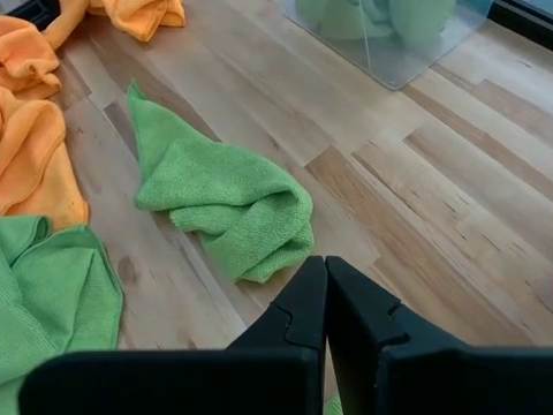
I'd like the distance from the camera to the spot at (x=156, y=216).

about 39.0 cm

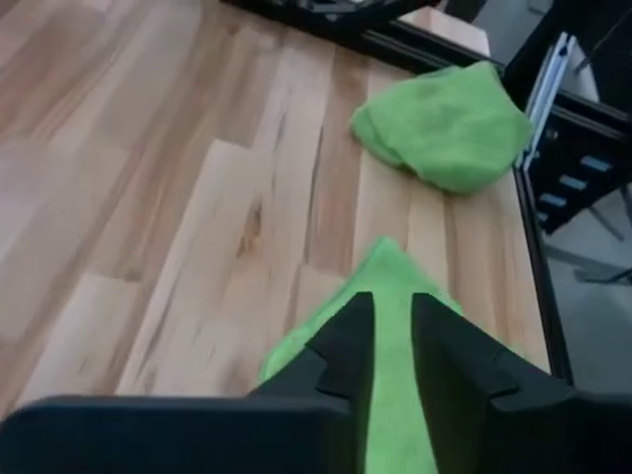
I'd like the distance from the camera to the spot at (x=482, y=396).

about 5.8 cm

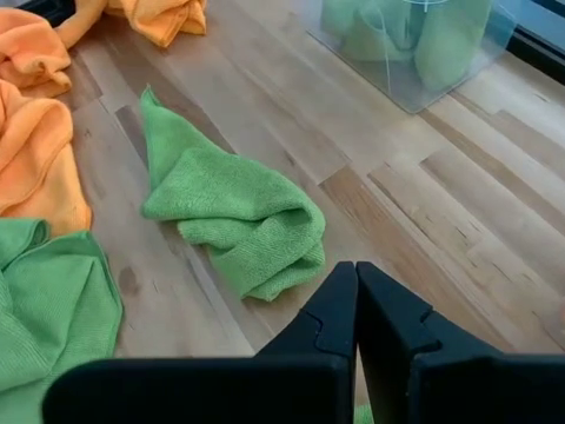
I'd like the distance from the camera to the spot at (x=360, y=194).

about 36.3 cm

